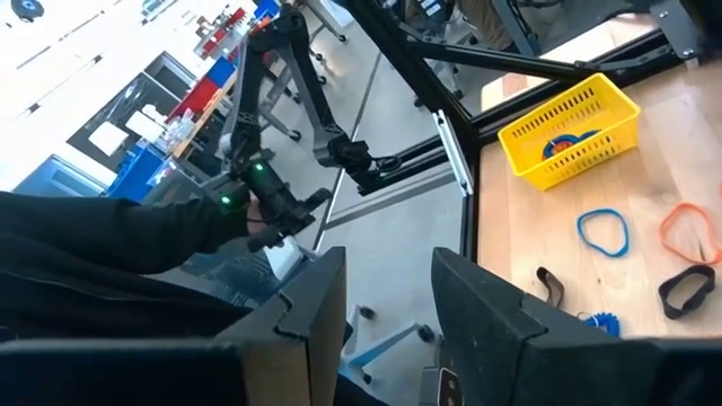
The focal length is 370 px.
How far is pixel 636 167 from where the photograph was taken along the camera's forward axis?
438 mm

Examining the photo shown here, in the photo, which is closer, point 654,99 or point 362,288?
point 654,99

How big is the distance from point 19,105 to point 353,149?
13.514 feet

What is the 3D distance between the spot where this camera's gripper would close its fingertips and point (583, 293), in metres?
0.38

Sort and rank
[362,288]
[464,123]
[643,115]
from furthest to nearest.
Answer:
[362,288] > [464,123] > [643,115]

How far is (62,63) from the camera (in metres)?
3.63

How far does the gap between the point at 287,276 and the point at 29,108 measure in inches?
155.59

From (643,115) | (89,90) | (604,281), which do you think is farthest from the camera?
(89,90)

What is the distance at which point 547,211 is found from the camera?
1.598 feet

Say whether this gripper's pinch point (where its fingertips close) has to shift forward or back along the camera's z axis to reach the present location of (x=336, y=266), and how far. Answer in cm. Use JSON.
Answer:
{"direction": "back", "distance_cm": 2.0}

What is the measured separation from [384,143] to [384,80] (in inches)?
44.57

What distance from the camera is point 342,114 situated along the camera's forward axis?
382.3cm

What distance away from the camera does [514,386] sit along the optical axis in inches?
2.48

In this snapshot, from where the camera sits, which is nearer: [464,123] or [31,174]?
[464,123]

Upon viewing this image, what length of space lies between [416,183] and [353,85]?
7.629 ft

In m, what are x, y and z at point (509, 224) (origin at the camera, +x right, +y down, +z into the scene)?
(0.212, 0.034, 0.517)

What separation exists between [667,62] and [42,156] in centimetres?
453.7

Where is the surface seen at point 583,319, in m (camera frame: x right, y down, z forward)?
(0.234, 0.124, 0.379)

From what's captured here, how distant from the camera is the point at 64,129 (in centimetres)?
358.9

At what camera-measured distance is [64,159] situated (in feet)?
11.45

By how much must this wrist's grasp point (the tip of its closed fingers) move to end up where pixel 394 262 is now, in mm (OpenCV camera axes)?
(170, 300, 1795)

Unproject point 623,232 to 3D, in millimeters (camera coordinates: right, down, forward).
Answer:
(293, 36, 403)

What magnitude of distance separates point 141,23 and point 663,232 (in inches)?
203.68

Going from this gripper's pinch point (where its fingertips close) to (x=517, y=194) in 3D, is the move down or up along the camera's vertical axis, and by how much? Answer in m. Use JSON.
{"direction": "up", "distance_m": 0.028}

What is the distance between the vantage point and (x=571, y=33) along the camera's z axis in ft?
5.88

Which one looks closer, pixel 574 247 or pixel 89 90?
pixel 574 247

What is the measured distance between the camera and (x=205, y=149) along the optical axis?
380.2 cm
